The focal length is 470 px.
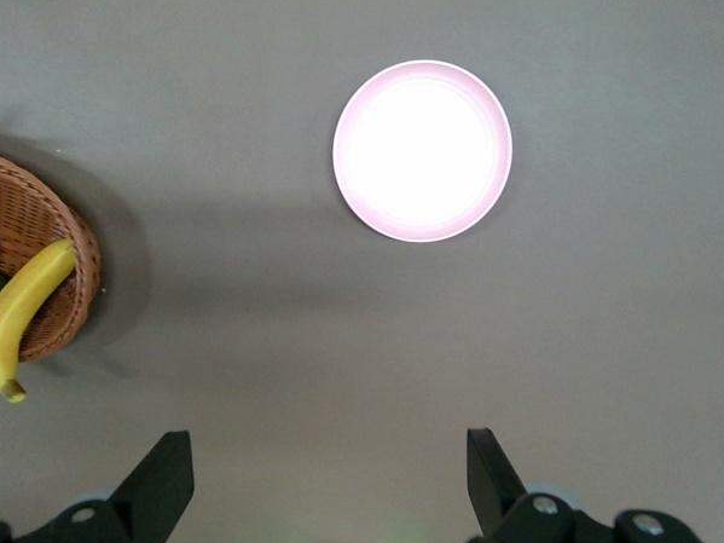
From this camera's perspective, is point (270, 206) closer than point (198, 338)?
Yes

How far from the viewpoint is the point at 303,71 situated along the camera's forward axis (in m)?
0.53

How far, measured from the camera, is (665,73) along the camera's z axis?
19.79 inches

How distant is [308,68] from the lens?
52.4 centimetres

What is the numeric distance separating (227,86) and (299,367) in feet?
1.16

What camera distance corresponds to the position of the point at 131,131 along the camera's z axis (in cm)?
55.2

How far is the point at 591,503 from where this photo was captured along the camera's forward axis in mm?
634

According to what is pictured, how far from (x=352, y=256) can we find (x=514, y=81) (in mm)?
270

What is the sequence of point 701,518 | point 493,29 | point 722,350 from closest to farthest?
1. point 493,29
2. point 722,350
3. point 701,518

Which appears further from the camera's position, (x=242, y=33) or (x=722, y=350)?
(x=722, y=350)

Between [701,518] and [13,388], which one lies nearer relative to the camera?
[13,388]

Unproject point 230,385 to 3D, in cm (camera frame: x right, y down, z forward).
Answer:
(-17.6, 15.2, 62.5)

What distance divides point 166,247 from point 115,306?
11.1 centimetres

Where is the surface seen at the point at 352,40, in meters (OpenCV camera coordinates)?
(-0.011, -0.256, 0.514)

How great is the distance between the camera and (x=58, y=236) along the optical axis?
57.0 centimetres

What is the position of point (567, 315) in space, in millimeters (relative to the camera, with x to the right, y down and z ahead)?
(252, 53, 573)

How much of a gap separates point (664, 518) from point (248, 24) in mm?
565

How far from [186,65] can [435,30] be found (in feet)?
0.93

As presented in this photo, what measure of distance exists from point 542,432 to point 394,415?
0.19 meters

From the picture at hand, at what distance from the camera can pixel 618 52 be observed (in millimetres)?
501

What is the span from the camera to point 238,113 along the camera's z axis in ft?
1.77

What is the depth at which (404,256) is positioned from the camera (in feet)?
1.87

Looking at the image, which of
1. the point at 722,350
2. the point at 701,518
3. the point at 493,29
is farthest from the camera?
the point at 701,518
